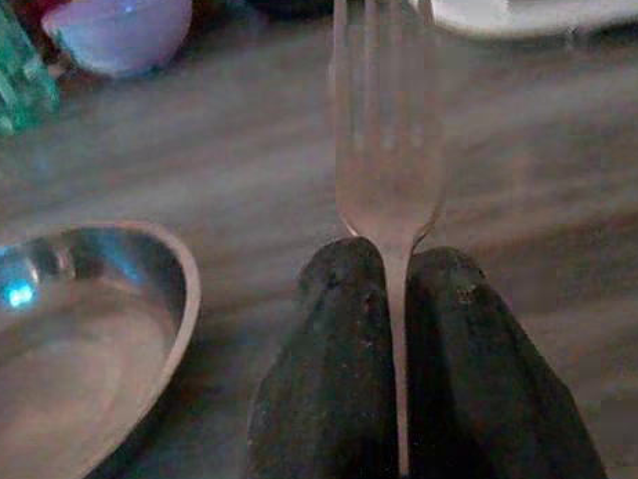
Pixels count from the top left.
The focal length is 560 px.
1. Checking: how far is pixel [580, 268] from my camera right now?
18.3 cm.
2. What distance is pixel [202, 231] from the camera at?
25.6 cm.
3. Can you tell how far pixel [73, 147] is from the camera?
38.0 cm.
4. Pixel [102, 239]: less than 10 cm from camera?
No.
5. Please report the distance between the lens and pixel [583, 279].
17.9 cm.
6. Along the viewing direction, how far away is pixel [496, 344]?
6.7 cm.
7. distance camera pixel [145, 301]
22.1 cm.
